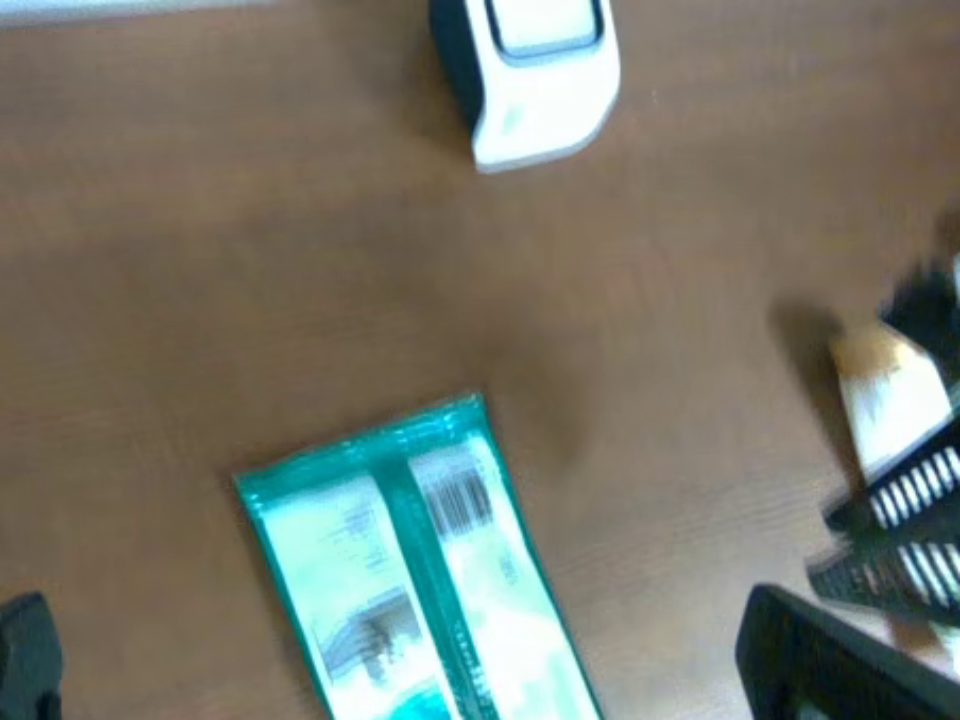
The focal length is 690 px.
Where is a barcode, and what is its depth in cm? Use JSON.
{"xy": [455, 491], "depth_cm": 36.8}
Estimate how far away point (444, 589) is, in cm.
35.3
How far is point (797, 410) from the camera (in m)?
0.45
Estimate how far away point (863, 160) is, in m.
0.51
